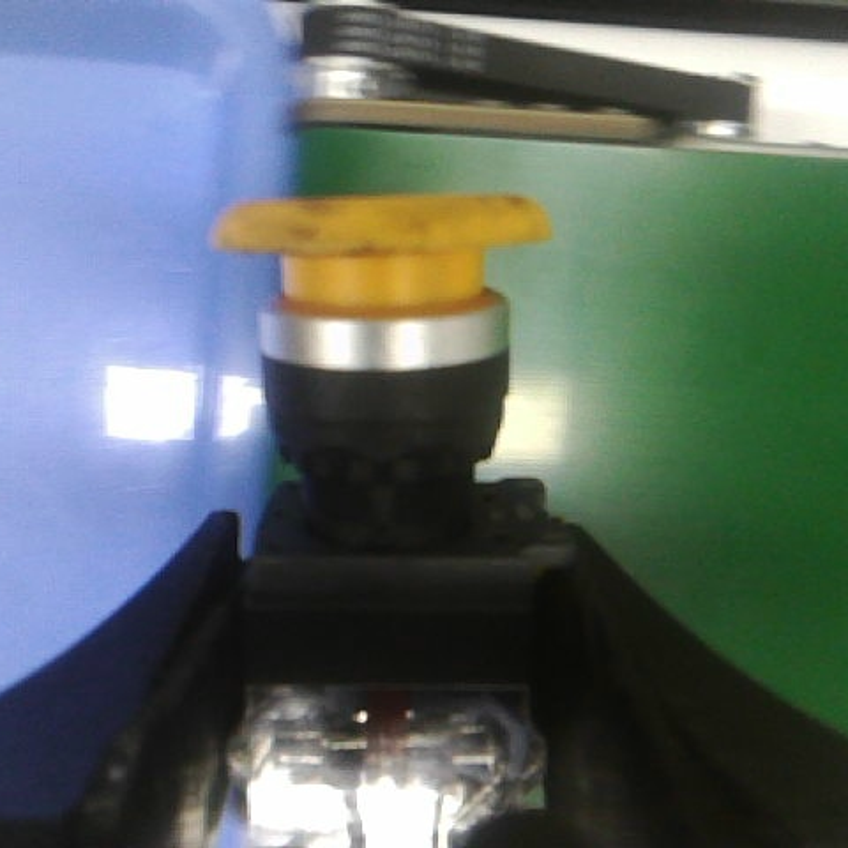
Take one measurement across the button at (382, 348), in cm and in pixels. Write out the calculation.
Physical span ~ 4.1 cm
Edges: (382, 196), (382, 550)
Apparent span = 550 - 196 = 354 px
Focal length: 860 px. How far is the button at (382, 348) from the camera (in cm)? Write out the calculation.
Depth = focal length * physical span / apparent span = 860 * 4.1 / 354 = 10.0 cm
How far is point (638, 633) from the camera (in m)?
0.091
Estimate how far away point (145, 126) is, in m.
0.253
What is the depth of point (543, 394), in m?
0.196
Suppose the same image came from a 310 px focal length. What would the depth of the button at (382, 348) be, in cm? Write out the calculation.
Depth = focal length * physical span / apparent span = 310 * 4.1 / 354 = 3.6 cm
